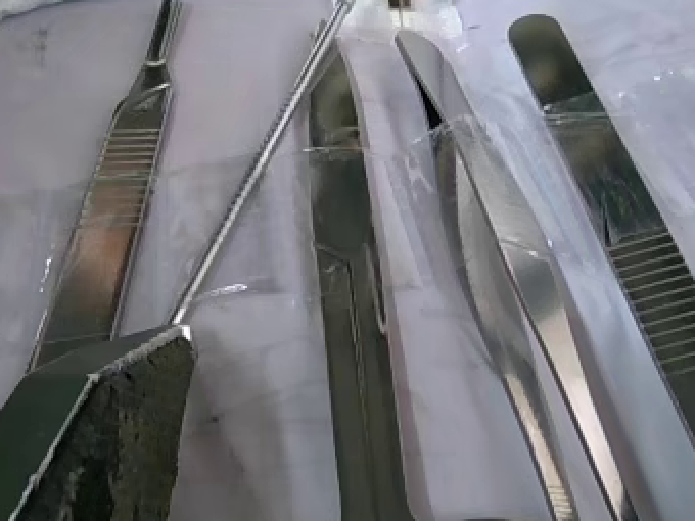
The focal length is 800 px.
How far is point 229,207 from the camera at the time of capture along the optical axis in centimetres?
11.8

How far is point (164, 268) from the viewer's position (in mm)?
111

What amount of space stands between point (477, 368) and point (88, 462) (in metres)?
0.05

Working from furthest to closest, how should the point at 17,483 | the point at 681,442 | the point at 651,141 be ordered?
the point at 651,141 → the point at 681,442 → the point at 17,483

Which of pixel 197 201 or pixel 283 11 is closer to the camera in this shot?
pixel 197 201

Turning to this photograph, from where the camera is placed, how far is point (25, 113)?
13.6 cm

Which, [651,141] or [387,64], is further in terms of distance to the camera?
[387,64]

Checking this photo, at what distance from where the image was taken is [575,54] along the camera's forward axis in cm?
13.7

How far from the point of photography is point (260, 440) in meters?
0.09

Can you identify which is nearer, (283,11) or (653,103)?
(653,103)

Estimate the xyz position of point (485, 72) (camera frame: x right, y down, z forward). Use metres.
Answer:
(0.024, -0.032, 0.137)

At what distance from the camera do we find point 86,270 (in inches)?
4.37

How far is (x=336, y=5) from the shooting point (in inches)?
6.09

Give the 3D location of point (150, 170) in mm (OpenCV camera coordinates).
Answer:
(-30, -14, 125)

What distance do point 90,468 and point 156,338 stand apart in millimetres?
25

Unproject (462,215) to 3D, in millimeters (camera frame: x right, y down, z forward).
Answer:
(16, -6, 113)

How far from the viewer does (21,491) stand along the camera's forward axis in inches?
2.40

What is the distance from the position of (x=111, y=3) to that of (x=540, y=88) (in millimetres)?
85

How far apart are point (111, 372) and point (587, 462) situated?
5.2cm

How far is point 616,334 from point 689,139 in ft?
0.13

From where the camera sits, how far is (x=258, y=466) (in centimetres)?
8.9

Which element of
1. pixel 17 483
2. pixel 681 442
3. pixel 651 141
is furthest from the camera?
pixel 651 141

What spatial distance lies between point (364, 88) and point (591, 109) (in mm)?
37
